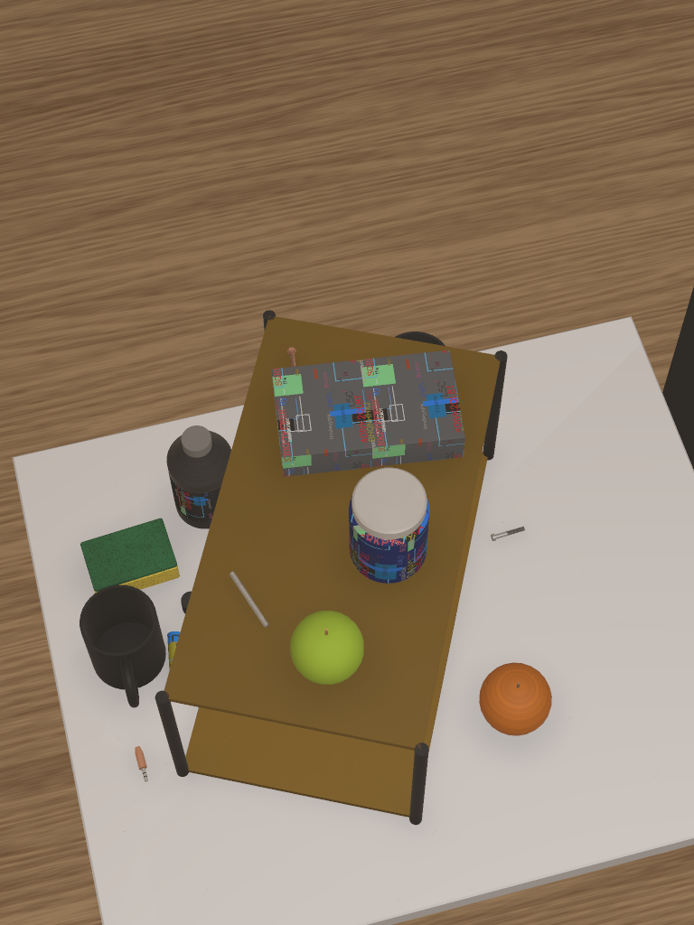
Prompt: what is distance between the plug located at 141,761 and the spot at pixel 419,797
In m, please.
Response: about 0.29 m

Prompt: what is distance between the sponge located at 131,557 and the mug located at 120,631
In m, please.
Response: about 0.08 m

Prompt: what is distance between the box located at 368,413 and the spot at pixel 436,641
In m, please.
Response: about 0.23 m

